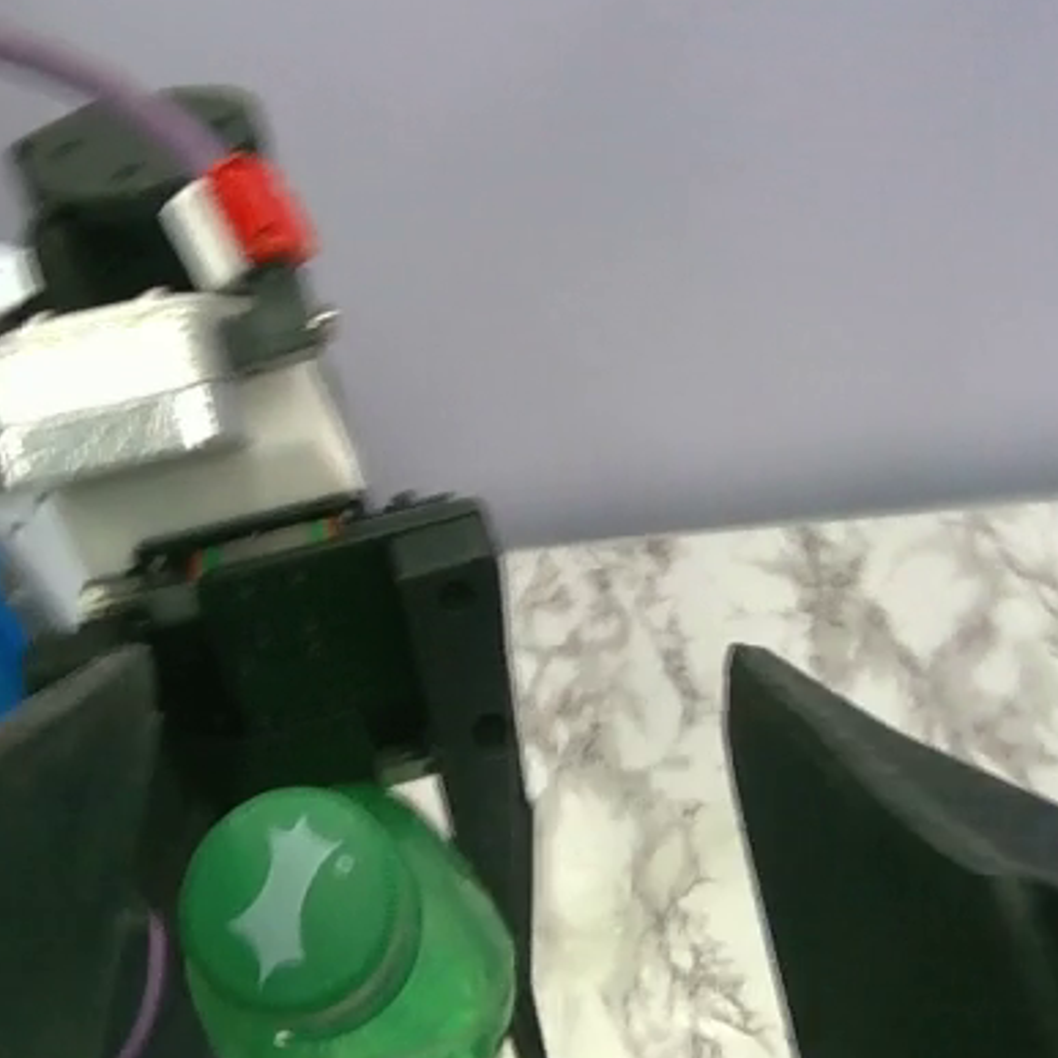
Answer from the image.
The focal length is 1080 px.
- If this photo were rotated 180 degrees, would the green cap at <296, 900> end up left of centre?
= no
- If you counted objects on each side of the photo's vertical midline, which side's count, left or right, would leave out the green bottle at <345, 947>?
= right
